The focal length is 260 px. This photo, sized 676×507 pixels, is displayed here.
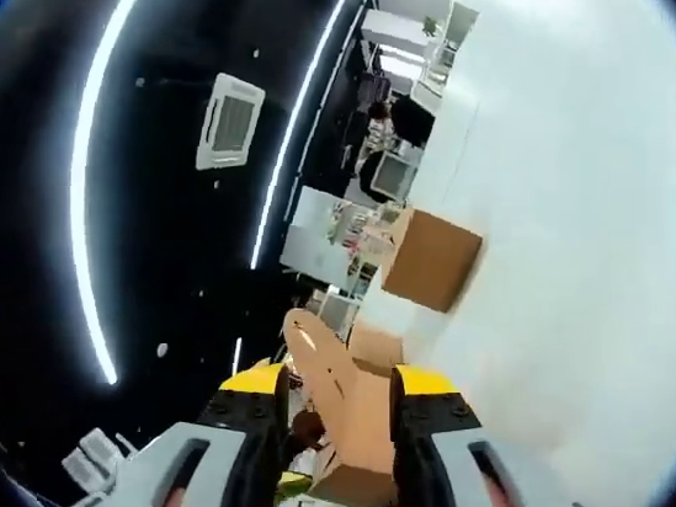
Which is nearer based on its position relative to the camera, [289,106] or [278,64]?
[278,64]

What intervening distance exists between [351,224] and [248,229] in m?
1.62

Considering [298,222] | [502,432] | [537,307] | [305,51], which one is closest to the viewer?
[502,432]

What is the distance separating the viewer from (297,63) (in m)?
2.88

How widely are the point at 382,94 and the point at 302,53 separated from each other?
139.5 centimetres

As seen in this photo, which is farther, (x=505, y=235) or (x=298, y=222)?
(x=298, y=222)

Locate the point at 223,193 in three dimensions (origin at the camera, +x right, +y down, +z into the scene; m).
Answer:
(-1.374, -0.710, 2.845)

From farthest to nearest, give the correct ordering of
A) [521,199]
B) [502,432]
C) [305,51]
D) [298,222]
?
[298,222] → [305,51] → [521,199] → [502,432]

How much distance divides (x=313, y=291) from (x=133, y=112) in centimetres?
491.7

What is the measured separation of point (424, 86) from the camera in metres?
1.88

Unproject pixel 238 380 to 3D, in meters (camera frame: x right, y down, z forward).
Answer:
(-0.039, 0.051, 0.089)

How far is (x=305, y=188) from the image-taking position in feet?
14.08

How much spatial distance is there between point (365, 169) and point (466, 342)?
2.69 meters

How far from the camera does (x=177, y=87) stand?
1510mm

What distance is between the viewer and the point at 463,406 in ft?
0.22

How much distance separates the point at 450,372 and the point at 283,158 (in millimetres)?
4101

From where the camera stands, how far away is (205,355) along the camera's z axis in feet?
12.01

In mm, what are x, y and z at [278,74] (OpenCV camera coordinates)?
(-758, -2283, 2679)

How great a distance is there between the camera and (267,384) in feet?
0.29

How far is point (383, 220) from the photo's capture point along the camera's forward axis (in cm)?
315.8

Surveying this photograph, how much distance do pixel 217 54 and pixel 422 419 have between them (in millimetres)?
2714

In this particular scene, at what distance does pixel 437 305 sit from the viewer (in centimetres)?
27.4
